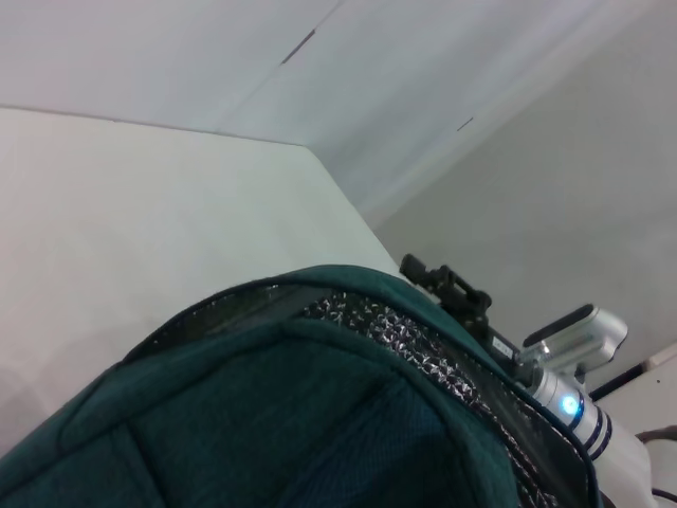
<question>What is the distance between the camera and point (446, 228) in meters? A rough figure will do.</question>
<answer>1.7</answer>
<question>Is point (536, 243) or point (50, 347) the nearer one?</question>
<answer>point (50, 347)</answer>
<question>If you measured from the camera, would point (442, 247) or point (236, 210) be closer?</question>
<answer>point (236, 210)</answer>
<question>Tell me the distance from the viewpoint to point (405, 200). (Unit: meters) A rough figure will do.</question>
<answer>1.7</answer>
<question>Distance of point (619, 376) from the lens in meters? A rough figure will do.</question>
<answer>1.7</answer>
<question>How far is point (446, 228) away from point (236, 210) in meters? A rough figure will do.</question>
<answer>1.2</answer>
<question>Kindly provide the distance between point (442, 247) and point (619, 376). (Unit: meters) A rough figure will do.</question>
<answer>0.6</answer>
